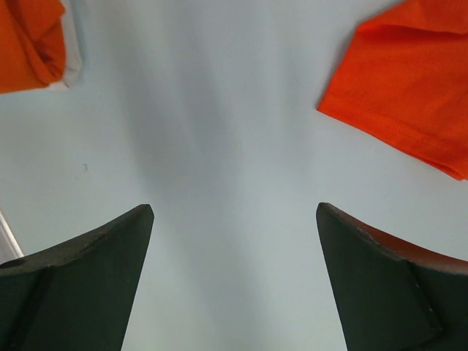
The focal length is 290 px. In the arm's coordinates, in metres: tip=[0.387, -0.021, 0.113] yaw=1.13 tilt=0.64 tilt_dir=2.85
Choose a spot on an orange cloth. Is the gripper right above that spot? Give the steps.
Orange cloth: pixel (398, 87)
Where the gripper would land: (246, 169)
Error right in the picture ≈ 0.113 m
Error up in the picture ≈ 0.067 m
Picture right, in the arm's axes = (cos(yaw), sin(yaw)) = (cos(1.13), sin(1.13)) = (0.427, 0.904)
Picture up, in the arm's axes = (-sin(yaw), cos(yaw)) = (-0.904, 0.427)
Move = error right * picture right + error up * picture up = 0.113 * (0.427, 0.904) + 0.067 * (-0.904, 0.427) = (-0.012, 0.131) m
Target = tip + move = (0.387, -0.021) + (-0.012, 0.131) = (0.375, 0.110) m
Distance to move = sqrt((-0.012)^2 + 0.131^2) = 0.132 m
Lined up (within 0.02 m)? 0.132 >= 0.02, so no
